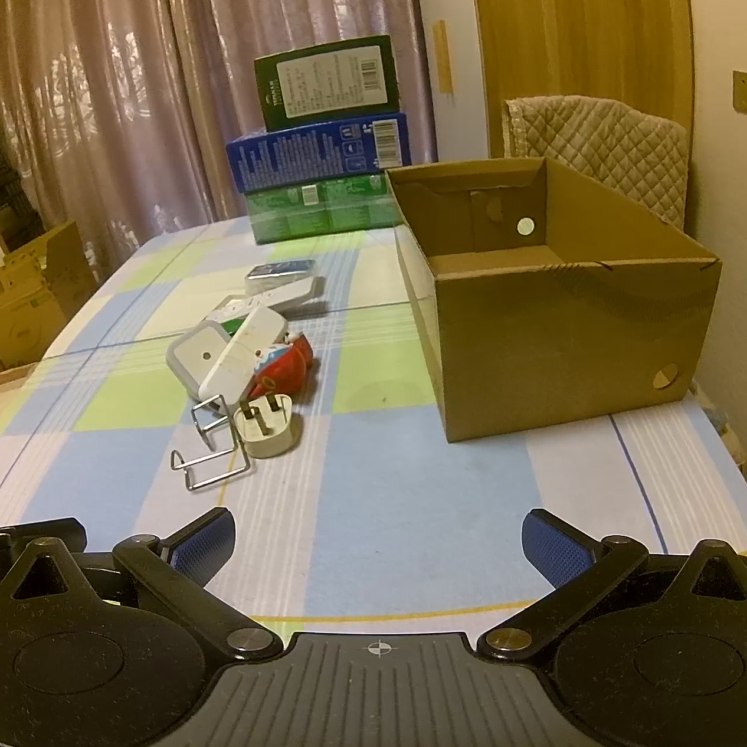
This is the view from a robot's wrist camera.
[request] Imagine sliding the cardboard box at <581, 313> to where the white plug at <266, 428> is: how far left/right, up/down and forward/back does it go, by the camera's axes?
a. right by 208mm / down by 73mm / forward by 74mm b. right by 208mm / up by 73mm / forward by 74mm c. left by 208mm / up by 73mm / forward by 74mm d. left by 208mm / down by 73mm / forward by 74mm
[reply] d
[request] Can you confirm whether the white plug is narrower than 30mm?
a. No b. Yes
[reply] a
